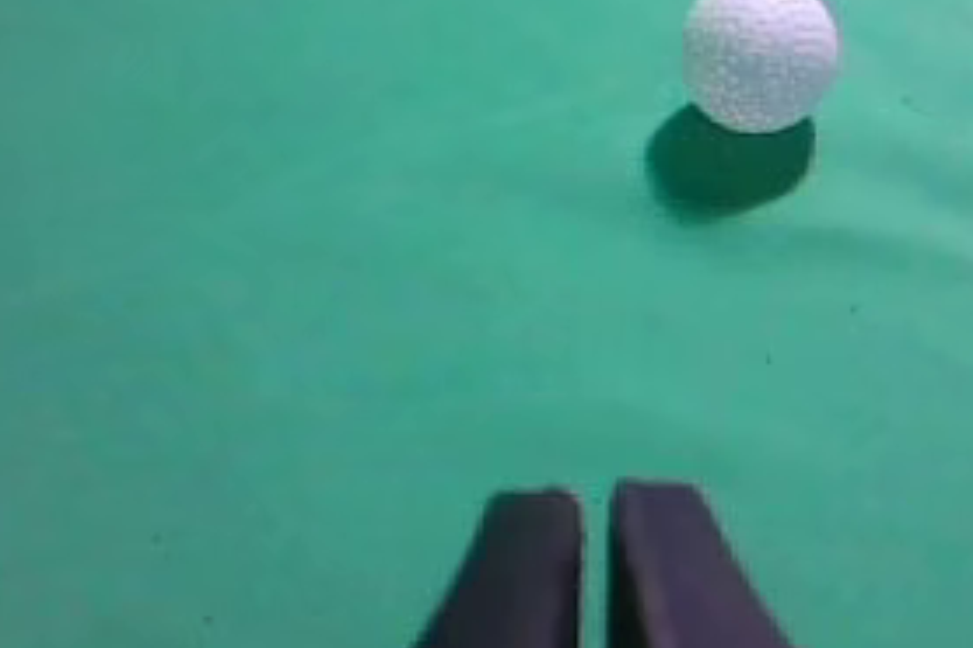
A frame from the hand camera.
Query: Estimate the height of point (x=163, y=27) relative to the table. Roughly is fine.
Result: 0 mm
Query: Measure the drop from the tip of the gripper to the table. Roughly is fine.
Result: 197 mm
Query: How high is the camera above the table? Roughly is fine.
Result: 302 mm
